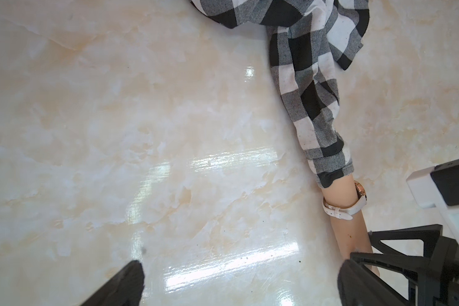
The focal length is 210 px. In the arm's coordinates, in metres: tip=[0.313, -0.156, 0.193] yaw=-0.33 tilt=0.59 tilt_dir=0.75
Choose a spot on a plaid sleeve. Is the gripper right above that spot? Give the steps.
Plaid sleeve: pixel (311, 7)
Where the gripper would land: (203, 201)
Gap right in the picture ≈ 0.123 m
Gap up in the picture ≈ 0.223 m
Picture right, in the arm's axes = (cos(yaw), sin(yaw)) = (cos(-0.33), sin(-0.33)) = (0.946, -0.324)
Picture up, in the arm's axes = (-sin(yaw), cos(yaw)) = (0.324, 0.946)
Move = gap right × picture right + gap up × picture up = 0.123 × (0.946, -0.324) + 0.223 × (0.324, 0.946) = (0.189, 0.171) m
Goal = tip + move = (0.313, -0.156) + (0.189, 0.171) = (0.502, 0.015) m
Length of the move = √(0.189² + 0.171²) = 0.255 m
Lined up (within 0.02 m)? 0.255 ≥ 0.02, so no
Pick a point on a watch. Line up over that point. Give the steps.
Watch: pixel (342, 213)
Where the gripper would land: (203, 201)
Gap right in the picture ≈ 0.171 m
Gap up in the picture ≈ -0.014 m
Picture right, in the arm's axes = (cos(yaw), sin(yaw)) = (cos(-0.33), sin(-0.33)) = (0.946, -0.324)
Picture up, in the arm's axes = (-sin(yaw), cos(yaw)) = (0.324, 0.946)
Move = gap right × picture right + gap up × picture up = 0.171 × (0.946, -0.324) + (-0.014) × (0.324, 0.946) = (0.157, -0.069) m
Goal = tip + move = (0.313, -0.156) + (0.157, -0.069) = (0.470, -0.225) m
Length of the move = √(0.157² + (-0.069)²) = 0.171 m
Lined up already (within 0.02 m)? 0.171 ≥ 0.02, so no
